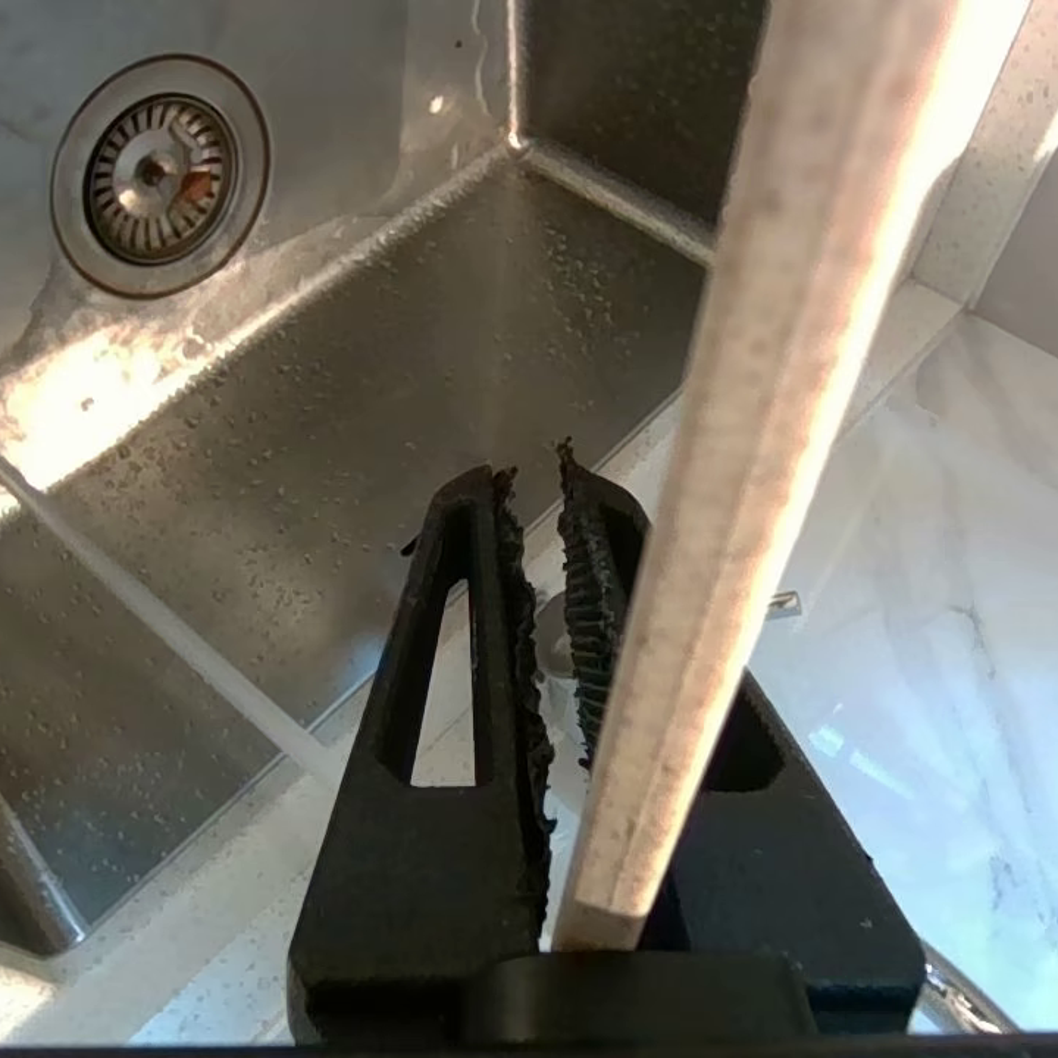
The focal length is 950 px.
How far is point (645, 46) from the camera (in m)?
0.510
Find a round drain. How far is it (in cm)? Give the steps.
Pixel: (160, 163)
Endpoints: (110, 288), (210, 63)
Size in the image = √((210 - 110)² + (288 - 63)²) = 246 px
Real size ≈ 11.6 cm
Depth = focal length × real size / size in the image = 950 × 11.6 / 246 = 44.8 cm
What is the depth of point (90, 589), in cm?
46.7
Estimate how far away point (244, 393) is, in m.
0.525
